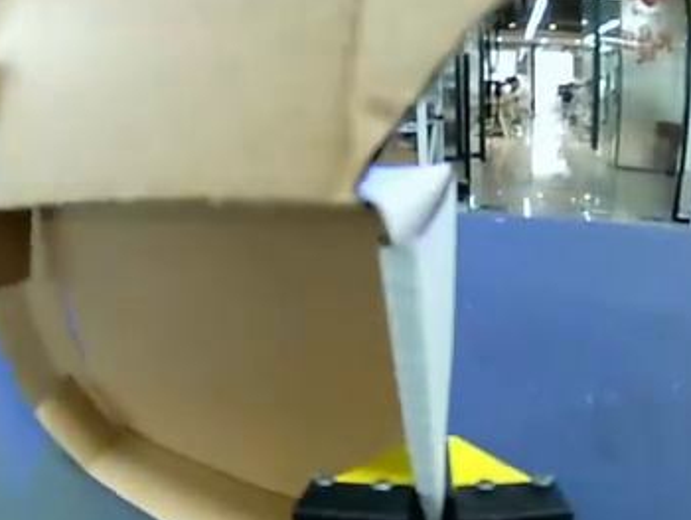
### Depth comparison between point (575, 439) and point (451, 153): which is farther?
Point (451, 153)

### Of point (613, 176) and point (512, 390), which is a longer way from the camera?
Point (613, 176)

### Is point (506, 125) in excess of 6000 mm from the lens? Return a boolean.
False

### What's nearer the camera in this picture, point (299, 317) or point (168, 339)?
Point (299, 317)

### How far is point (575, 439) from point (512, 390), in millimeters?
About 51 mm

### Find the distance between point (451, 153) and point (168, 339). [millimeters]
About 2838 mm

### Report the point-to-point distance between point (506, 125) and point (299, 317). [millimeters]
About 4046 mm

